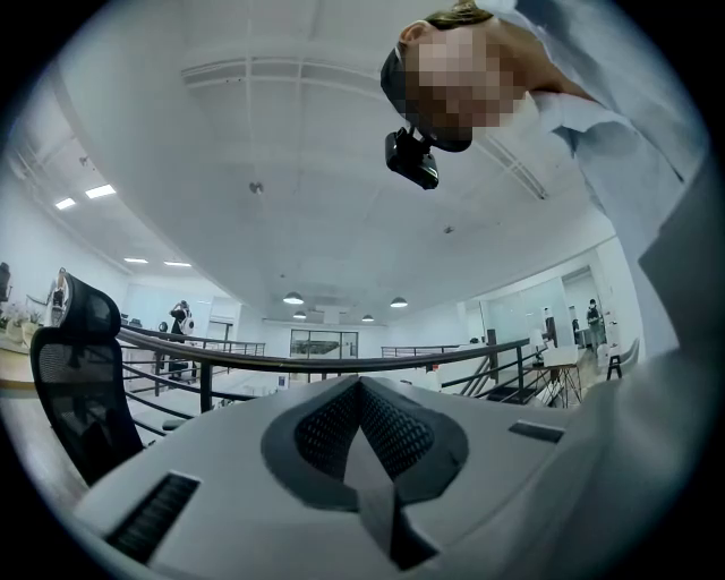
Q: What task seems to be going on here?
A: It isn't clear what task is under way, but a person wearing a head-mounted device seems to be handling or setting up the gripper.
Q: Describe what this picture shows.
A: A fisheye view shows a bright white room with a dark railing, a black mesh chair, hanging lamps, and a person in a pale top leaning in with a device strapped to their head, above a pale surface with a dark textured piece in front.
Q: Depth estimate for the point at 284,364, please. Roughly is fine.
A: Approx. 83 centimetres.
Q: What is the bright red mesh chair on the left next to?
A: The mesh chair on the left is black, not red, and it is next to the railing.
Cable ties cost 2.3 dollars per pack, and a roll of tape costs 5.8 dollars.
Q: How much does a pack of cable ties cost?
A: A pack of cable ties costs 2.3 dollars.
